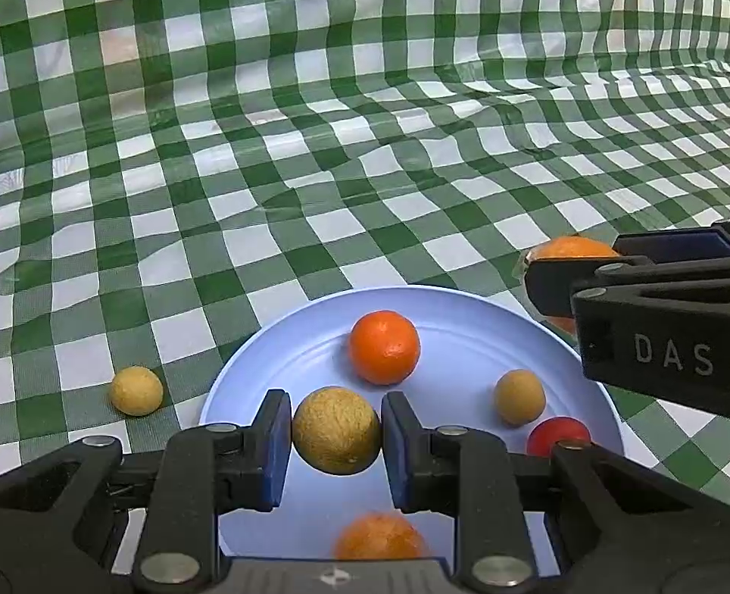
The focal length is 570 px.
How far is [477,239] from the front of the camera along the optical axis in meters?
0.39

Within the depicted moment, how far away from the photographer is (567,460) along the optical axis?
0.09 m

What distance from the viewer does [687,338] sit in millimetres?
88

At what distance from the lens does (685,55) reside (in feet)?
2.36

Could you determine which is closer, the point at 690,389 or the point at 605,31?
the point at 690,389

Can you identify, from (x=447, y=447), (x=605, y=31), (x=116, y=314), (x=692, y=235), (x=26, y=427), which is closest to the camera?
(x=447, y=447)

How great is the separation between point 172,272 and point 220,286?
0.115 ft

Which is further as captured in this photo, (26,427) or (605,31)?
(605,31)

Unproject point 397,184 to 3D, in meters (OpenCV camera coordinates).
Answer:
(0.025, -0.087, 0.431)

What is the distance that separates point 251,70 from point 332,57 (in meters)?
0.09

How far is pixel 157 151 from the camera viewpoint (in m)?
0.45

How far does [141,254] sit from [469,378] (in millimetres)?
225

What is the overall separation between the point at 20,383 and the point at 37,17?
31.7 cm

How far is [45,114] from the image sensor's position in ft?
1.38

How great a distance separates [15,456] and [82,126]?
318 millimetres

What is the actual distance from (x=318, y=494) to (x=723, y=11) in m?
0.97

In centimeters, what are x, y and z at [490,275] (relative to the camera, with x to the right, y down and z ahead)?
(8.2, -1.4, 36.4)

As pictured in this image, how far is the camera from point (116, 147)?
0.45 metres

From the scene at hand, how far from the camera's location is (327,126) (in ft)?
1.57

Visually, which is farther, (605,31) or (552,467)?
(605,31)

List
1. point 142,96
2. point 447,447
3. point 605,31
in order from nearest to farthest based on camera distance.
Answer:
1. point 447,447
2. point 142,96
3. point 605,31

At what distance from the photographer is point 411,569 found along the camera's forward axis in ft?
0.21

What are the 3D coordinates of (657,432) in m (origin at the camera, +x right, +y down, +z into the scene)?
(0.163, 0.077, 0.278)
